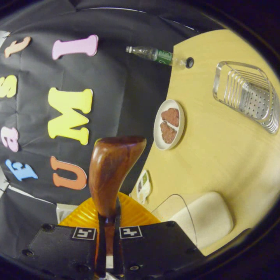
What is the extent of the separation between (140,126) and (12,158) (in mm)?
996

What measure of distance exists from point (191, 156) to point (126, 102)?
450 mm

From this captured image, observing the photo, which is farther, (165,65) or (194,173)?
(165,65)

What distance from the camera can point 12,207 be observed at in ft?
1.88

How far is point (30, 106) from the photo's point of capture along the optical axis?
540mm

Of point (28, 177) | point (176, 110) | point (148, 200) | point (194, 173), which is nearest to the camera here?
point (194, 173)

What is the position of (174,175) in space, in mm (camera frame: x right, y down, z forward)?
(130, 140, 420)

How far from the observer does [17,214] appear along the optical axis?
53.7cm

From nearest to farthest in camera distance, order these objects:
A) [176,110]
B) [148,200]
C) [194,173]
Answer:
1. [194,173]
2. [176,110]
3. [148,200]

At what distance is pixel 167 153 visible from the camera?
1.713ft

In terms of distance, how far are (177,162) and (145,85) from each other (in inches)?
18.01

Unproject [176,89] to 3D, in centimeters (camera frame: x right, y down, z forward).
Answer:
(18.4, -25.9, 51.7)

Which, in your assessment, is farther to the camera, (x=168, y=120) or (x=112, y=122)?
(x=112, y=122)

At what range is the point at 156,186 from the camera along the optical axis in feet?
1.69

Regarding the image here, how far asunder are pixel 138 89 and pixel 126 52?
0.25m

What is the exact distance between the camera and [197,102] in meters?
0.37

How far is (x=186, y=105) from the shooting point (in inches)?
17.25

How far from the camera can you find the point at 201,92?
35.3 cm

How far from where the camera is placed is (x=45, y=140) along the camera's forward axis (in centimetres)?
62.9

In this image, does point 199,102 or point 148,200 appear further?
point 148,200

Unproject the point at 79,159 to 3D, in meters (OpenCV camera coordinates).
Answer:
(-0.379, 0.140, 0.708)

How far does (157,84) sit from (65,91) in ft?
1.69

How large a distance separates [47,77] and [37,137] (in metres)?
0.46
